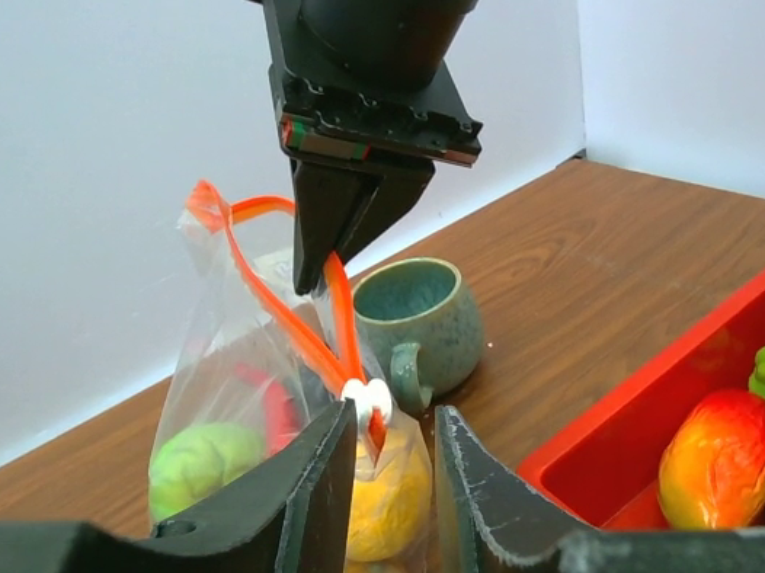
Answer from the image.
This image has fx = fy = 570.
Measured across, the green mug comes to 8.7 cm.
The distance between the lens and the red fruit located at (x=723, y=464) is 29.0 cm.
